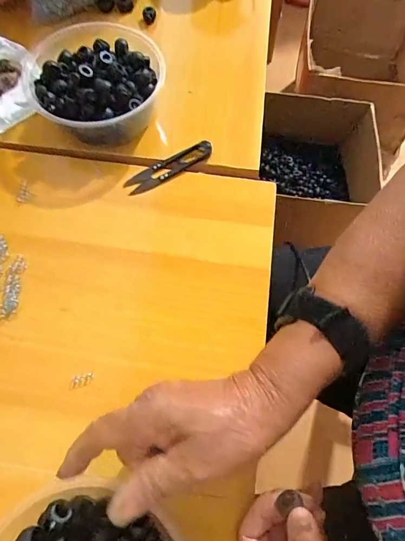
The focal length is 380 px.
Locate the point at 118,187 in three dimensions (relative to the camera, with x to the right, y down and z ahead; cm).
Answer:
(-8.7, -8.6, 39.8)

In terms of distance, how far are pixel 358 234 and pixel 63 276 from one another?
0.853 feet

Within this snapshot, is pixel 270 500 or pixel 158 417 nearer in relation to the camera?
pixel 158 417

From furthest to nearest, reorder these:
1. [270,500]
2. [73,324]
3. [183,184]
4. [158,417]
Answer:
[183,184] → [73,324] → [270,500] → [158,417]

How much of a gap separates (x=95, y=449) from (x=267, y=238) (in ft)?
0.786

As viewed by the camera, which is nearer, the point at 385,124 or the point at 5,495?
the point at 5,495

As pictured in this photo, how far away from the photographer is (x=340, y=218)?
2.291 ft

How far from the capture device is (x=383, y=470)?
27.3cm

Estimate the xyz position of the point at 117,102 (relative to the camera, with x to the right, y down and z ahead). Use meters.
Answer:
(-0.085, -0.166, 0.381)

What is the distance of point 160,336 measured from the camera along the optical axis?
34.5cm

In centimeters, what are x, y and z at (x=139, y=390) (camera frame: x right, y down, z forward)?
(-5.3, 10.1, 32.3)

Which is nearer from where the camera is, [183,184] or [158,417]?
[158,417]

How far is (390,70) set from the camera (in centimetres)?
103.9

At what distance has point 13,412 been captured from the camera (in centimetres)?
31.8

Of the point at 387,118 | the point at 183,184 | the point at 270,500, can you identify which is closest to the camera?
the point at 270,500

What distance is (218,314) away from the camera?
355mm

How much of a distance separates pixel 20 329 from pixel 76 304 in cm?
5.3

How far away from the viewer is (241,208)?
0.396 m

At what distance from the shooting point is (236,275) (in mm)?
368

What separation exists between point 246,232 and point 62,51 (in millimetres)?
278

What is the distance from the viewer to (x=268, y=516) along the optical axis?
267mm

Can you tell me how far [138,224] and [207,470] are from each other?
0.237m

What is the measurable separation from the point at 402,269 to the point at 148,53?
1.135ft
